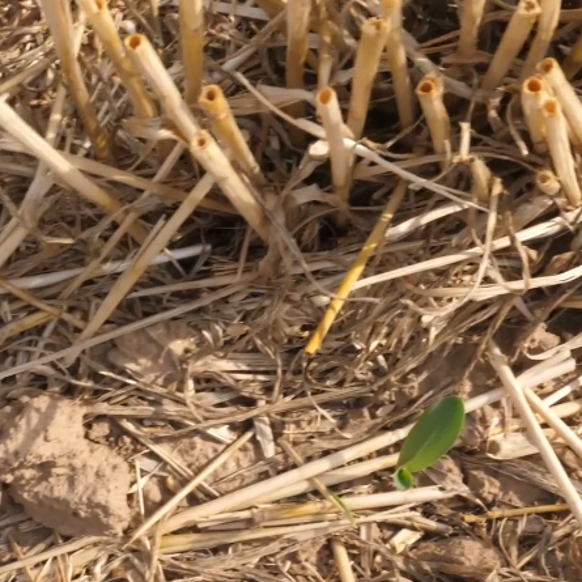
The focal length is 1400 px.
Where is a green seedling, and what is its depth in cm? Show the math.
Location: (429, 440)
Endpoints: (396, 485), (461, 399)
Size in pixels = sqrt((461 - 396)**2 + (485 - 399)**2) = 108 px
True size ~ 4.6 cm
Depth = focal length * true size / size in pixels = 1400 * 4.6 / 108 = 59.6 cm
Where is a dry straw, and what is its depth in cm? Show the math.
Location: (365, 72)
Endpoints: (353, 135), (377, 18)
Size in pixels = sqrt((377 - 353)**2 + (135 - 18)**2) = 119 px
True size ~ 4.7 cm
Depth = focal length * true size / size in pixels = 1400 * 4.7 / 119 = 55.3 cm
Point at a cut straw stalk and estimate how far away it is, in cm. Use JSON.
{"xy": [47, 153], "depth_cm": 57.4}
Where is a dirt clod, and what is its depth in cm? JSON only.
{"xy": [52, 466], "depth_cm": 61.3}
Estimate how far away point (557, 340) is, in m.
0.633
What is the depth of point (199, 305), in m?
0.617
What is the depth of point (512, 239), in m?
0.583
